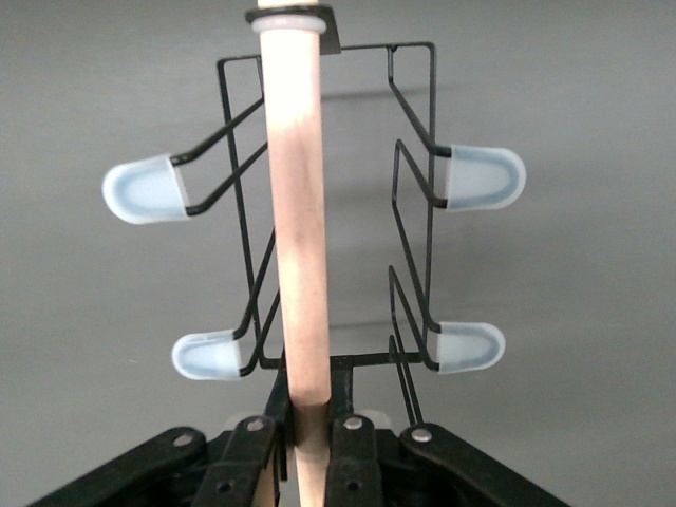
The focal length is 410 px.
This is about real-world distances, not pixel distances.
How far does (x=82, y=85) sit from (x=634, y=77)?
1.636 feet

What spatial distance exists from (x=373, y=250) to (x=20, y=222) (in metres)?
0.349

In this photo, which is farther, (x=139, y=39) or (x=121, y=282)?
(x=121, y=282)

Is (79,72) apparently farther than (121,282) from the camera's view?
No

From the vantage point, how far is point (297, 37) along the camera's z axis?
0.097m

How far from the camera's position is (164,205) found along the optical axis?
123 mm

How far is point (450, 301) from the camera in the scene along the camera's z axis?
433 millimetres

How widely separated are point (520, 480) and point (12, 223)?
0.483 m

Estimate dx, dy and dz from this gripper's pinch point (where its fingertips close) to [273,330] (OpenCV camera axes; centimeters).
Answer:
(-6.3, 1.5, 27.3)

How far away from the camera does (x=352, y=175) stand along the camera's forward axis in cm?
39.2

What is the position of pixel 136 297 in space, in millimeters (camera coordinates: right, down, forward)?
(-213, 41, 424)

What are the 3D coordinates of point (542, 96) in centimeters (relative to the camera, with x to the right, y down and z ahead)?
(18.5, -14.9, 37.4)

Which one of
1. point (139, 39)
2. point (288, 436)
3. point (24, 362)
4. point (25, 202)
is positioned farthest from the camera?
point (24, 362)

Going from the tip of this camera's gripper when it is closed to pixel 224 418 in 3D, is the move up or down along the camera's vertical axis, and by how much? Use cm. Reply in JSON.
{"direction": "down", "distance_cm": 12.4}

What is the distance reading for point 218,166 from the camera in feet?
1.266

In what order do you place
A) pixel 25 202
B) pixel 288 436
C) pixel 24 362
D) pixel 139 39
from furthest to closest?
pixel 24 362 → pixel 25 202 → pixel 139 39 → pixel 288 436

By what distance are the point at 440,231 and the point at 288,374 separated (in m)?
0.307

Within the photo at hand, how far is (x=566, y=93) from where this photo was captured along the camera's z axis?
373 millimetres

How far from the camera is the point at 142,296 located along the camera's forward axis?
1.391 feet

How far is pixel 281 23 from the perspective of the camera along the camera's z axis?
9.5 centimetres

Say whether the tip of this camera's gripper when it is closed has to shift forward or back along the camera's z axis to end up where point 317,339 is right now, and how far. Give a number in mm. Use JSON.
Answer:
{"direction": "back", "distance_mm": 40}

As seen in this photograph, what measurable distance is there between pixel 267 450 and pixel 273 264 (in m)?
0.315

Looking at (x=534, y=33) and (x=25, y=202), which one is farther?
(x=25, y=202)

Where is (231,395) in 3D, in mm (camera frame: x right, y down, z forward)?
(-124, 156, 462)

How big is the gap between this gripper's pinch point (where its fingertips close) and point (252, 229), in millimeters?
268

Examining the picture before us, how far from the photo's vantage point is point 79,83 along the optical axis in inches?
14.27

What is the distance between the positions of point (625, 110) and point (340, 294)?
323 mm
